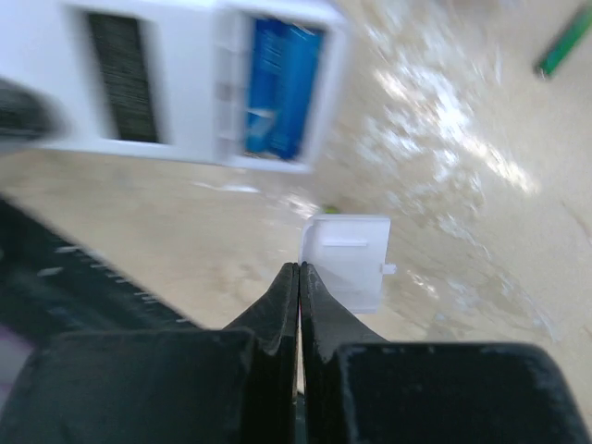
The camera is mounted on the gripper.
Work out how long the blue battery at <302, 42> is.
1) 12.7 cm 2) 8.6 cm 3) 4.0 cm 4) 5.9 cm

3

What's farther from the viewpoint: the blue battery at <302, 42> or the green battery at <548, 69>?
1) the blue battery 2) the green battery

2

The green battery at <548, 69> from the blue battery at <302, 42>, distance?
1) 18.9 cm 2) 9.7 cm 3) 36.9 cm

1

